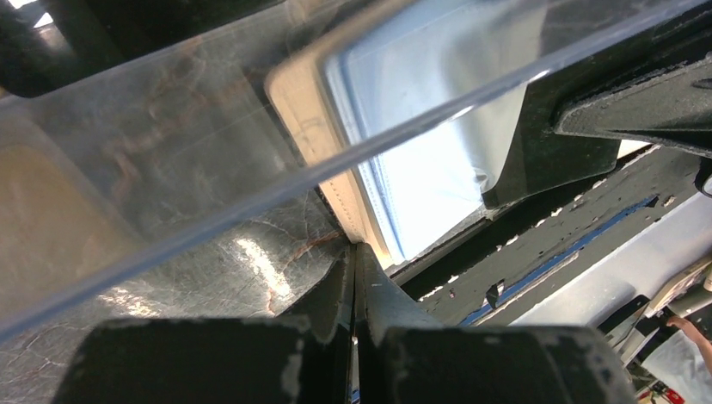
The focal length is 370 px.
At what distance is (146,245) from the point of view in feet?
0.348

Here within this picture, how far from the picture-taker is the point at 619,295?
42.5 cm

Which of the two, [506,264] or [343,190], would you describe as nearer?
[343,190]

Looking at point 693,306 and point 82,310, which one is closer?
point 82,310

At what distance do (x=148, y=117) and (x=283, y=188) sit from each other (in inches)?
1.53

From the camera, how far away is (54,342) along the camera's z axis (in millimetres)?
111

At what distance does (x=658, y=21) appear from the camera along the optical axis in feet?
0.334

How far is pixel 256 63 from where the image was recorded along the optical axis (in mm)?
89

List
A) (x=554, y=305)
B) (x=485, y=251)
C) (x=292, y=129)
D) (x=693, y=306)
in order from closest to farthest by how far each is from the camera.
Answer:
(x=292, y=129) → (x=485, y=251) → (x=554, y=305) → (x=693, y=306)

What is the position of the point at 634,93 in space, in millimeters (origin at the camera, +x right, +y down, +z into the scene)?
(81, -32, 107)

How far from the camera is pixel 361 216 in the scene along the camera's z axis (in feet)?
0.439

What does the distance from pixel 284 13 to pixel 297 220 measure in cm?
6.4

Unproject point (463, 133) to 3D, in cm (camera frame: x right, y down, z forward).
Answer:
(3.7, -2.3, 12.6)

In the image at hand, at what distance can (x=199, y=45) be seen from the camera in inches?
3.24

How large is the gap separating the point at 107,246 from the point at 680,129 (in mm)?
174

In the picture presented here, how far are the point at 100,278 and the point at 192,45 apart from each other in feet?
0.233

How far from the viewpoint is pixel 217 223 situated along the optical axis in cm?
10.9

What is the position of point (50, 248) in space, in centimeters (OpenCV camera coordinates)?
(-7.7, 1.2, 9.4)

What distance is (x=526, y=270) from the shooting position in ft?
0.820

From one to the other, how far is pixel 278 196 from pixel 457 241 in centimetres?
12.7

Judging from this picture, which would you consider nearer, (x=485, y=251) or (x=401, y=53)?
(x=401, y=53)

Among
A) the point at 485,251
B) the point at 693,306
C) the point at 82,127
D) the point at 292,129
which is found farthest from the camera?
the point at 693,306

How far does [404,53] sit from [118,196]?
8.3 cm
